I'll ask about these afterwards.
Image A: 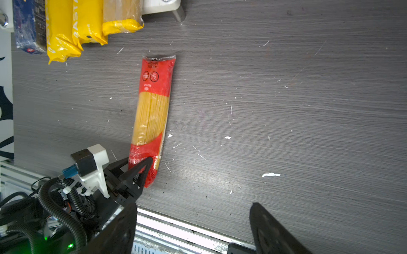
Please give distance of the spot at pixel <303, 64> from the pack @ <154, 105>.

12 in

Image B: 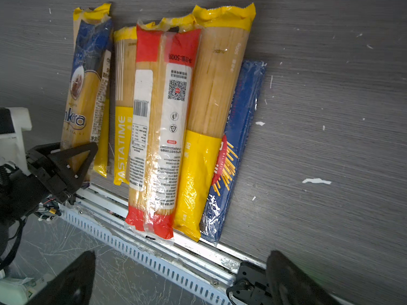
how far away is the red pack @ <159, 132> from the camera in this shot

10 in

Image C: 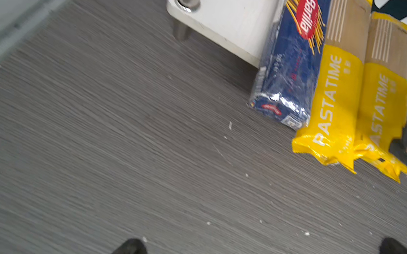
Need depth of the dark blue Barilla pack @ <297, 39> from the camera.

11 in

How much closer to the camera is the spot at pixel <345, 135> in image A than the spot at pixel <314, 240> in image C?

2 in

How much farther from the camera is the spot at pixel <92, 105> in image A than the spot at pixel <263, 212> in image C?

4 in

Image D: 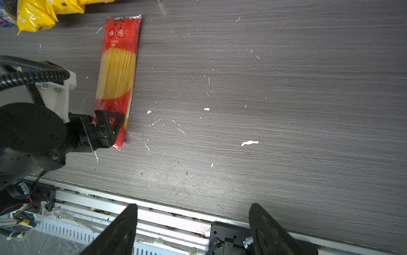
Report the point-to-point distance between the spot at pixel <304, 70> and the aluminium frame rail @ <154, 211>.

17 in

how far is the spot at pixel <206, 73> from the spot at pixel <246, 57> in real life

3 in

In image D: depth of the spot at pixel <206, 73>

12 in

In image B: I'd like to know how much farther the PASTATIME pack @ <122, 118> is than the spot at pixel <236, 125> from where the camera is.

2 in

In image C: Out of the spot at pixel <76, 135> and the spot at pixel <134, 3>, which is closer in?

the spot at pixel <76, 135>

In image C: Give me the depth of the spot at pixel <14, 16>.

13 in

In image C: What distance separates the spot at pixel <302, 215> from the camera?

13 in

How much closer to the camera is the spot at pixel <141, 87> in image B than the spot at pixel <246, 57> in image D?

2 in

